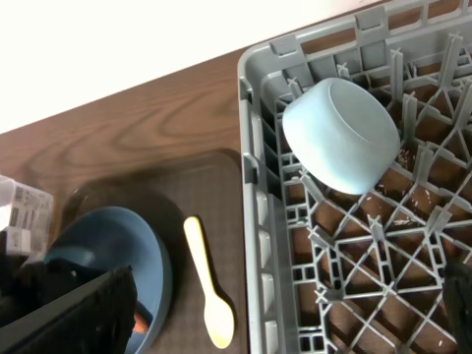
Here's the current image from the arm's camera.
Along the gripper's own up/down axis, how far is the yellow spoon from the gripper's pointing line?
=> down 21.7 centimetres
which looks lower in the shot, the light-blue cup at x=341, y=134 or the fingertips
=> the fingertips
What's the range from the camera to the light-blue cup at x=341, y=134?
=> 28.2 centimetres
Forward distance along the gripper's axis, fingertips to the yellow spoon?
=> 18.7 centimetres
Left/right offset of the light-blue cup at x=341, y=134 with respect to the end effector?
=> right 5.0 centimetres
